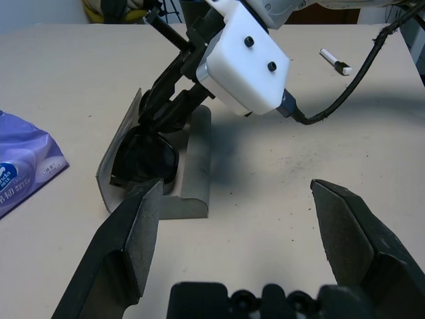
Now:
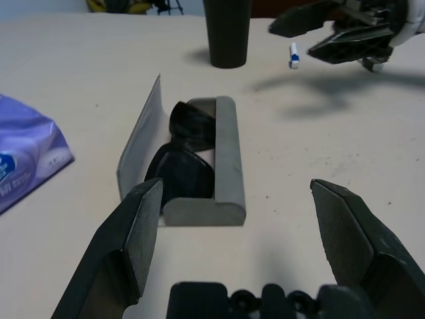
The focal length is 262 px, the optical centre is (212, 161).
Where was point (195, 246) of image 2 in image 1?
[166, 235]
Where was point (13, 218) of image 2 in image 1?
[16, 217]
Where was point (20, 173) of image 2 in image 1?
[22, 179]
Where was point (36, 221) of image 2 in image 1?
[35, 219]
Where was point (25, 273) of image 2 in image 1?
[26, 261]
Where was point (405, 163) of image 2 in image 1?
[355, 160]
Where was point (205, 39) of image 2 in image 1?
hidden
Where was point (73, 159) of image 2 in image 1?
[68, 166]
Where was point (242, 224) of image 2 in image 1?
[206, 217]
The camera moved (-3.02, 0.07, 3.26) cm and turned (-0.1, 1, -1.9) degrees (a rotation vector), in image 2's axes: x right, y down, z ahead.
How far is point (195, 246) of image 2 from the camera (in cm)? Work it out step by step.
Same point in image 1: (166, 235)
Lens distortion: small
Corrected for the turn = (166, 235) rotated by (0.1, -1, 1.9) degrees = (159, 233)
Shift in x = 159 - 195 = -36 px
Pixels from centre = 159 - 212 = -53 px
Depth = (focal length * move right - pixels from centre * move ahead) / shift = (262 * (-3.02) - (-53) * 3.26) / (-36) = (-791.24 - (-172.78)) / (-36) = -618.46 / (-36) = 17.2 cm
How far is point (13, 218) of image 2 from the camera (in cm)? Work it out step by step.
Same point in image 1: (16, 217)
Lens distortion: small
Corrected for the turn = (16, 217) rotated by (0.1, -1, 1.9) degrees = (7, 211)
Shift in y = 211 - 218 = -7 px, too small to triangulate
Estimated depth ≈ 19.7 cm
